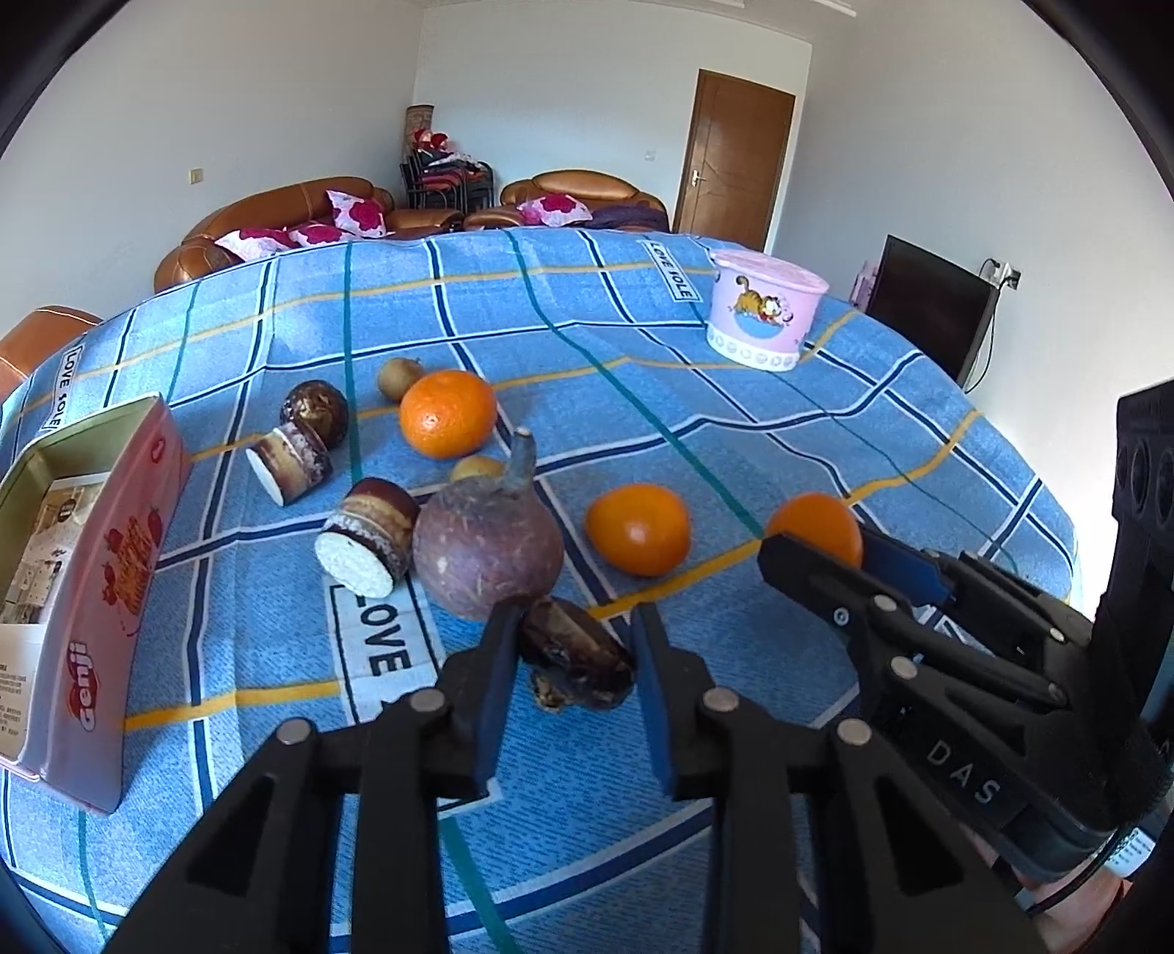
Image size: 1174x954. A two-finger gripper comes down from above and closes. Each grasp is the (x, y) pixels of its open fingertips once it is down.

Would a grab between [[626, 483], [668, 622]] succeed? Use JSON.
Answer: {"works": true}

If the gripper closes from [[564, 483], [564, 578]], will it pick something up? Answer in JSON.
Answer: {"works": false, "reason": "slips"}

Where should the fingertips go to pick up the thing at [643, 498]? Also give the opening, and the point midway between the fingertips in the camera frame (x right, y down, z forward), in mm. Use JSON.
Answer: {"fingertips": [[522, 538], [737, 546]], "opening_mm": 86, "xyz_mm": [24, 16, 171]}

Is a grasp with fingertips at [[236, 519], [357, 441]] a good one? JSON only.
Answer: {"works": true}

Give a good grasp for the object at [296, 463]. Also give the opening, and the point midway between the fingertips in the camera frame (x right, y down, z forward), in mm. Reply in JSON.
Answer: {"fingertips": [[235, 498], [355, 453]], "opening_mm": 64, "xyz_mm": [-128, -12, 177]}

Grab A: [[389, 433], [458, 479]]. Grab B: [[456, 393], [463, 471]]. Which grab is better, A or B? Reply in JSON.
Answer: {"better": "B", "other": "slips"}

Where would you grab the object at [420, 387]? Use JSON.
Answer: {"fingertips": [[378, 429], [523, 423]]}

